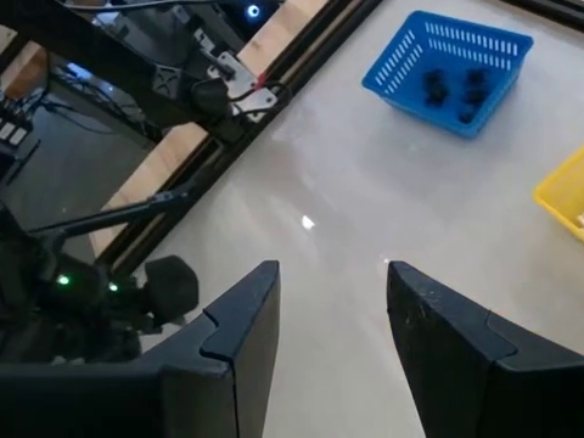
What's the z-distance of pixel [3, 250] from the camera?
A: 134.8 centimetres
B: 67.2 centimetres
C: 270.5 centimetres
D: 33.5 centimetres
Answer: D
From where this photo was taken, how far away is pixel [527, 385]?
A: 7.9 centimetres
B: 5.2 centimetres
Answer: B
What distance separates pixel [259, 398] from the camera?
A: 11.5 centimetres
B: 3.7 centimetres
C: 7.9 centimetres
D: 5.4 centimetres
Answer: C
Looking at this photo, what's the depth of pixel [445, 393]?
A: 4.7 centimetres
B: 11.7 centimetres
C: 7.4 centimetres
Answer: C
